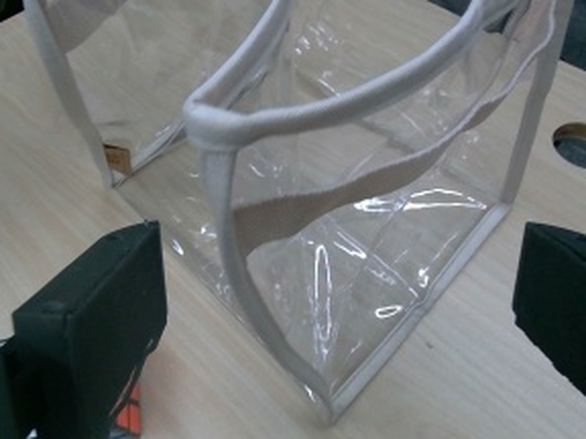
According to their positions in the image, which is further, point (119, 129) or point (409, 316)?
point (119, 129)

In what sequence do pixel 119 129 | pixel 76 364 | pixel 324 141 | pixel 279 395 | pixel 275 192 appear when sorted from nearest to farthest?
pixel 76 364 < pixel 279 395 < pixel 275 192 < pixel 324 141 < pixel 119 129

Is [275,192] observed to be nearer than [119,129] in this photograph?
Yes

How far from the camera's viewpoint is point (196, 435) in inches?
10.14

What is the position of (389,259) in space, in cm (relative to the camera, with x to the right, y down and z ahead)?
(6.8, 2.8, 30.8)

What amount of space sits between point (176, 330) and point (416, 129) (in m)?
0.25

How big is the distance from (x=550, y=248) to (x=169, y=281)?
26.7cm

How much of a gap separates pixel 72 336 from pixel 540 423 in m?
0.27

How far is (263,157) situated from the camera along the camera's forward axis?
36.3cm

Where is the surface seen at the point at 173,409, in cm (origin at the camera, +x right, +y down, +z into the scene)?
(-7.1, 11.4, 26.6)

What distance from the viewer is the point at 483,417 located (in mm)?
252

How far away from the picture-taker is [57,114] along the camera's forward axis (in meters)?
0.41

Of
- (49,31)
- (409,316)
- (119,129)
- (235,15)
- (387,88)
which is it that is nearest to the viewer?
(387,88)

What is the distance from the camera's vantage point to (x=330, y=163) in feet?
1.17

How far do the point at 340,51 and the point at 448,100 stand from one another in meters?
0.12

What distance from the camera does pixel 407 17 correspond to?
0.45 m

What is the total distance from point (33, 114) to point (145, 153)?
0.421 feet

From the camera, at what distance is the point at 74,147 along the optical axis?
1.260 ft

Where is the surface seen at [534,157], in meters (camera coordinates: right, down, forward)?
(0.193, -0.050, 0.348)

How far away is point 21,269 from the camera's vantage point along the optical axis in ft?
1.06

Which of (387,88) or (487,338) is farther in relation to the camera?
(487,338)

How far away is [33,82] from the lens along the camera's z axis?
0.44 m

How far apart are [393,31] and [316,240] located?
252mm
